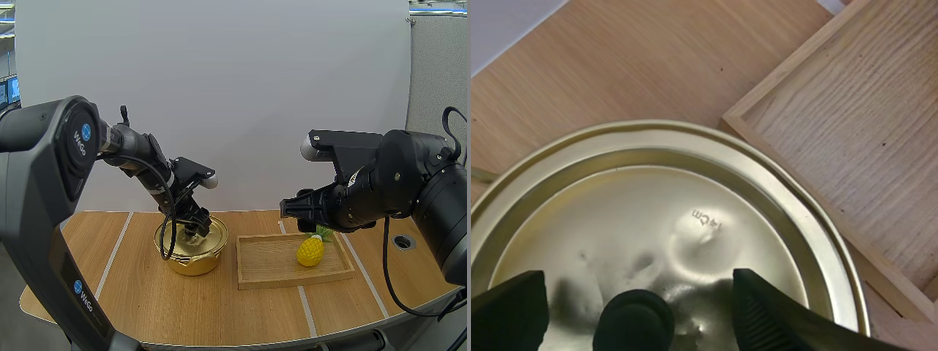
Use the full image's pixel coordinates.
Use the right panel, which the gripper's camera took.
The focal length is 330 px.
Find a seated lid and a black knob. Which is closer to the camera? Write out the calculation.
Seated lid: pixel (651, 211), depth ≈ 13.8 cm
Black knob: pixel (634, 335), depth ≈ 10.0 cm
Compare the depths: 10.0 < 13.8
Closer: black knob
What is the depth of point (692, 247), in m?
0.134
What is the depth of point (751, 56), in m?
0.227
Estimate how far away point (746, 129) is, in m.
0.193
